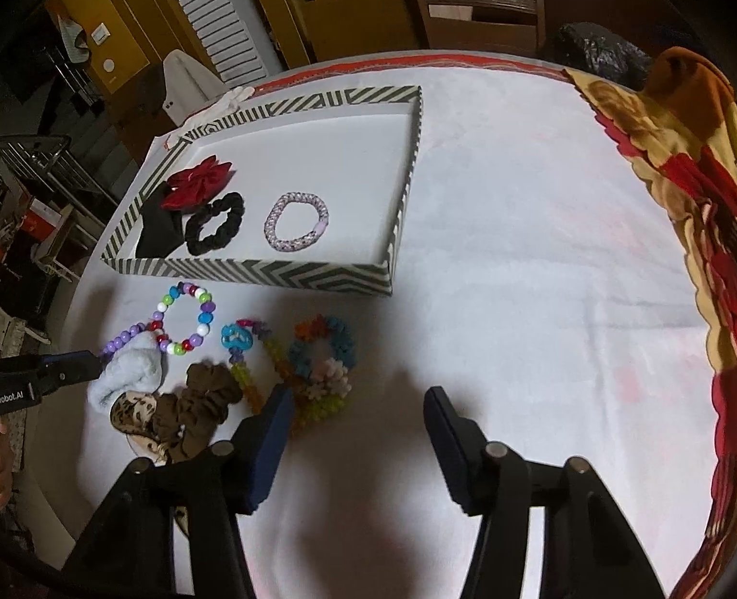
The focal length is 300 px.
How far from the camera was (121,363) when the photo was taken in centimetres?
15.8

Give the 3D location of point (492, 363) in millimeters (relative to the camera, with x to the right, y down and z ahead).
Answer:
(70, 35, 152)

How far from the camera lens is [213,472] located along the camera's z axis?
2.38 inches

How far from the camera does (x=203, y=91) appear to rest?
27.03 inches

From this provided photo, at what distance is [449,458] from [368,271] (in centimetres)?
9.9

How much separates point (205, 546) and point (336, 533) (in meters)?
0.12

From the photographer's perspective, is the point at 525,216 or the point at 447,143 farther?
the point at 447,143

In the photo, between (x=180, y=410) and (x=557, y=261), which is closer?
(x=180, y=410)

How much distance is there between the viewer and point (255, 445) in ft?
0.25

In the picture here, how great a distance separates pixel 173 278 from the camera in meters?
0.23

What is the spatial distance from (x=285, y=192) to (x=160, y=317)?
156 mm

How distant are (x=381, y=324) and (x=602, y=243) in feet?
0.60

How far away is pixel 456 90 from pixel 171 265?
37.2cm

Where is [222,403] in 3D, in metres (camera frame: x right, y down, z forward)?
(-0.090, 0.063, 0.157)

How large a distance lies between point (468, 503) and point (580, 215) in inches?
8.80

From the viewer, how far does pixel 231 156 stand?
0.30 metres

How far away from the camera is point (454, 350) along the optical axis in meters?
0.16

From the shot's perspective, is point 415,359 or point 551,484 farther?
point 415,359

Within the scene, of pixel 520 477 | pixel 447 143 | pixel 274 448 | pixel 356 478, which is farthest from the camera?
pixel 447 143

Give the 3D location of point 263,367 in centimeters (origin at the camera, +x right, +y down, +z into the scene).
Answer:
(-6.6, 4.3, 17.4)

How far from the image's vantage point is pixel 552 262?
0.563ft

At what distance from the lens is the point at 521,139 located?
9.17 inches

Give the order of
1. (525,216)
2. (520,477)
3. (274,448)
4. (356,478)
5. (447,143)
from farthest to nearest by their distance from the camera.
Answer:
(447,143), (525,216), (356,478), (274,448), (520,477)
